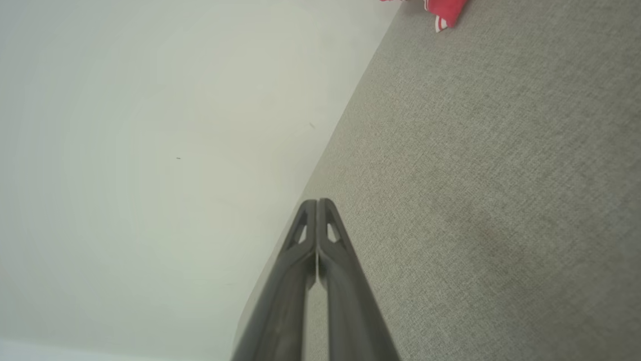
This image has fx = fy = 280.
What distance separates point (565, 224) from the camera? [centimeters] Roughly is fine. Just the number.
12
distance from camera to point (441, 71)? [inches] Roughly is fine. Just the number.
10
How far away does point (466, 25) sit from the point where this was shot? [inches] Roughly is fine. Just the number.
9
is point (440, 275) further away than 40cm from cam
No
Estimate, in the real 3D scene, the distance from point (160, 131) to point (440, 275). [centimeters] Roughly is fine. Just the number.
51
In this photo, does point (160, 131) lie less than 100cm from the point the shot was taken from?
Yes
